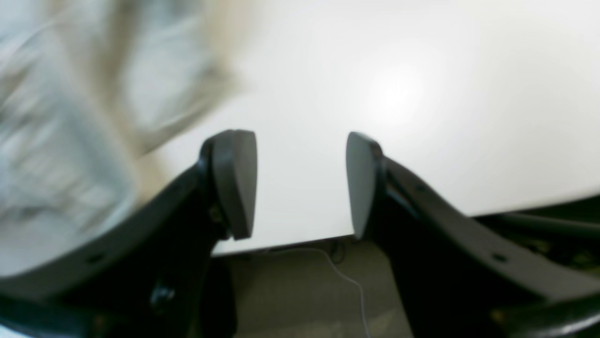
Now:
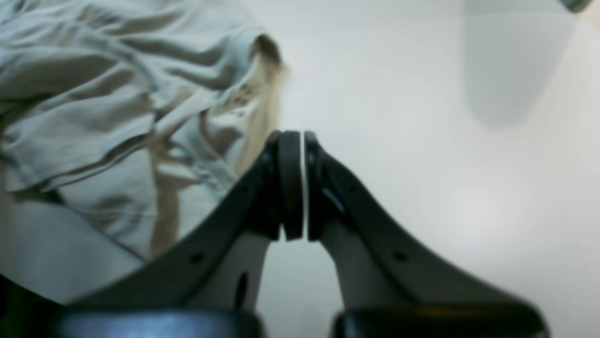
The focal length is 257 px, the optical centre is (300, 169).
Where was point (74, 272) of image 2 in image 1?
out of view
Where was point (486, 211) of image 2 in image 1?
[343, 36]
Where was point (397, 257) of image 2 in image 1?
on the gripper
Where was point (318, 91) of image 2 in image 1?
out of view
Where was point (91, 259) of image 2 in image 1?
out of view
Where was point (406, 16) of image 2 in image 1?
out of view
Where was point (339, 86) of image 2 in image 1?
out of view
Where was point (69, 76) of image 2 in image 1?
out of view
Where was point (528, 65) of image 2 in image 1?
out of view
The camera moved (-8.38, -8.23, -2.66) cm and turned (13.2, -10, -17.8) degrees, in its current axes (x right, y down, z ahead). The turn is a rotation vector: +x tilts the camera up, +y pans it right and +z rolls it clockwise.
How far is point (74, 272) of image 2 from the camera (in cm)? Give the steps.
In image 1: out of view, so can't triangulate
Estimated depth ≈ 22.8 cm
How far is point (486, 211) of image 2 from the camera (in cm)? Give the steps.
In image 1: (343, 36)
Lens distortion: small
Without the rotation = (343, 36) rotated by (-13.2, 10, 17.8) degrees = (414, 123)
Shift in y = 123 - 211 = -88 px
Pixels from centre = 123 - 169 = -46 px
Depth = (focal length * move down - pixels from centre * move ahead) / shift = (257 * (-8.23) - (-46) * (-2.66)) / (-88) = (-2115.11 - 122.36) / (-88) = -2237.47 / (-88) = 25.4 cm
